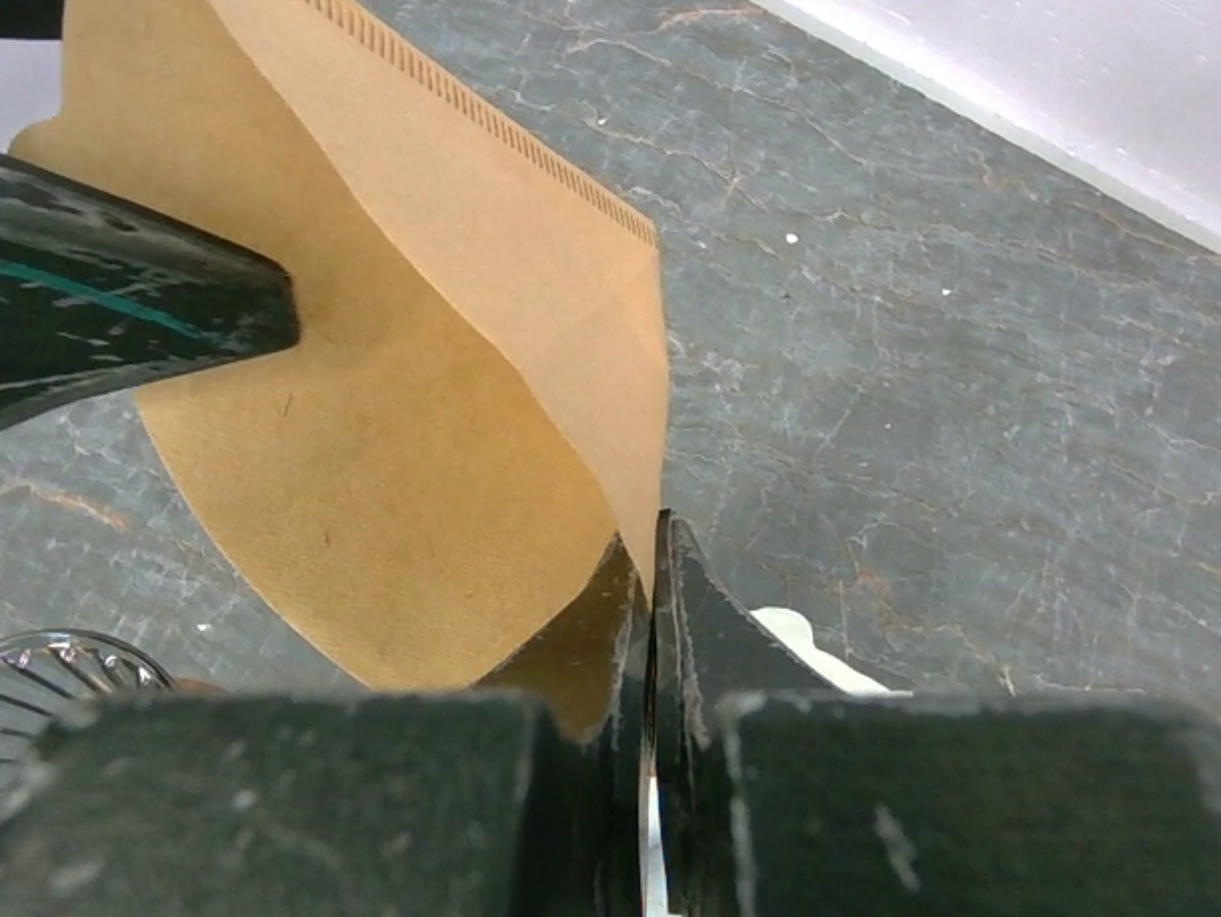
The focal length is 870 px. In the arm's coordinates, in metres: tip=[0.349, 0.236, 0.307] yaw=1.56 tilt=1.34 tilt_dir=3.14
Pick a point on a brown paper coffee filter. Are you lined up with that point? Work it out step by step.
Brown paper coffee filter: at (417, 461)
Where the gripper would land, going straight down: (688, 741)
Error right in the image ≈ -0.040 m
Error up in the image ≈ 0.011 m
Image right, in the arm's axes = (cos(yaw), sin(yaw)) = (cos(1.56), sin(1.56)) = (0.011, 1.000)
Image up, in the arm's axes = (-sin(yaw), cos(yaw)) = (-1.000, 0.011)
Move = error right × image right + error up × image up = -0.040 × (0.011, 1.000) + 0.011 × (-1.000, 0.011) = (-0.011, -0.040) m
Goal = tip + move = (0.349, 0.236) + (-0.011, -0.040) = (0.338, 0.196) m
Distance to move = √((-0.011)² + (-0.040)²) = 0.041 m
Lined up (within 0.02 m)? 0.041 ≥ 0.02, so no
